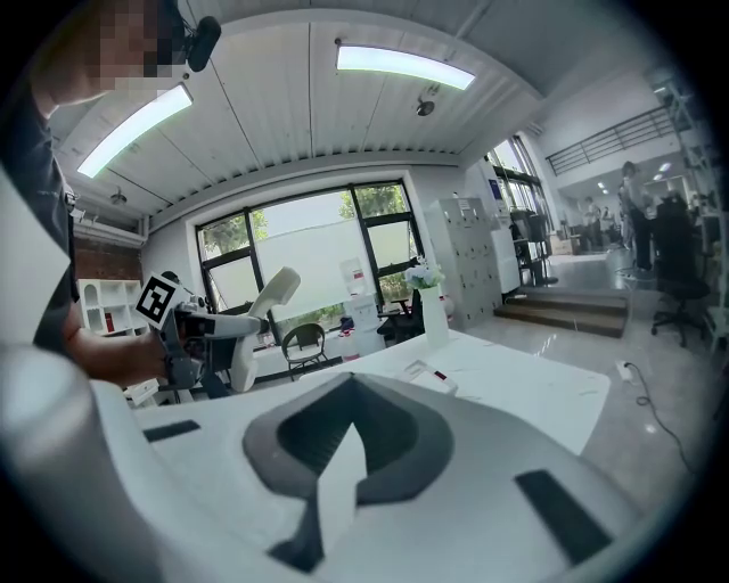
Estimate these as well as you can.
Q: How far is the spot at x=500, y=395 from where the picture was taken (metres)? Tell me briefly.
A: 0.3 m, roughly.
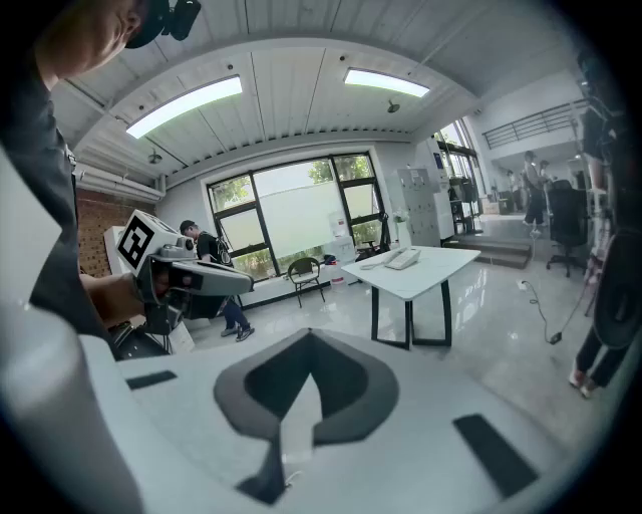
Q: How far is the spot at x=332, y=233 from where the picture was taken (metres)? Tell me briefly.
A: 2.7 m, roughly.
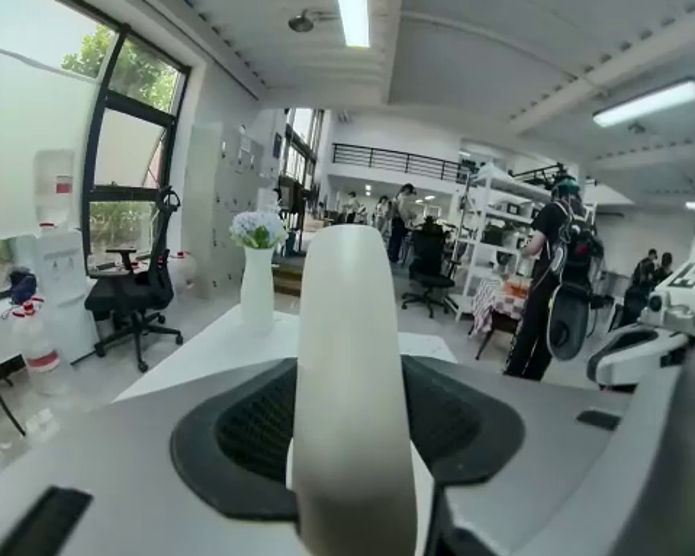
Q: How far is the spot at x=351, y=128 from where the picture was taken (metres)? Tell me briefly.
A: 4.3 m, roughly.
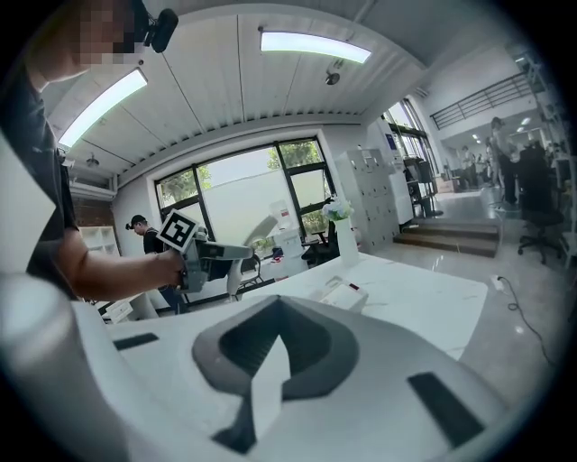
Q: How far is the spot at x=343, y=250 from where the picture was taken (metres)? Tell me briefly.
A: 0.6 m, roughly.
